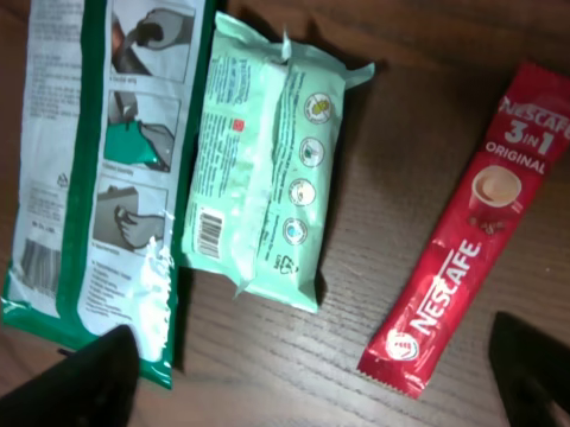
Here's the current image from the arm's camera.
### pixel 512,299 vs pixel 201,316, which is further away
Pixel 201,316

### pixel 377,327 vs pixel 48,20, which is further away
Pixel 48,20

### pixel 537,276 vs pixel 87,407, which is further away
Pixel 537,276

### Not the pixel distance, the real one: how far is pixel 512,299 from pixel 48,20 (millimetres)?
297 mm

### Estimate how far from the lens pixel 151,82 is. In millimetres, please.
200 mm

